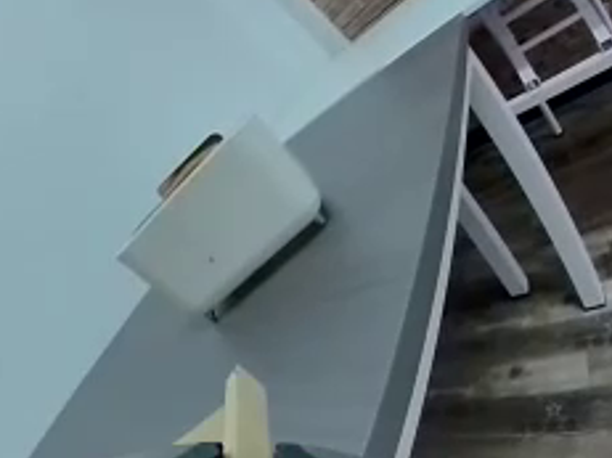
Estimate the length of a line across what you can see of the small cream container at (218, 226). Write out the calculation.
Actual span: about 19.7 cm
Opposite edges: (148, 287), (293, 155)
Span in the image = sqrt((293 - 148)^2 + (287 - 155)^2) = 196 px
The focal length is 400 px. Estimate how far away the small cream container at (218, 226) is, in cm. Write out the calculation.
Distance from the camera = focal length * actual span / span in the image = 400 * 19.7 / 196 = 40.2 cm
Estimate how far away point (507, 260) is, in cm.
94.4
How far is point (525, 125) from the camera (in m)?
1.48
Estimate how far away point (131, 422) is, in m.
0.42
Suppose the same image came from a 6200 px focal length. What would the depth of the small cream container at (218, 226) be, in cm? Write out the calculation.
Distance from the camera = focal length * actual span / span in the image = 6200 * 19.7 / 196 = 623.2 cm
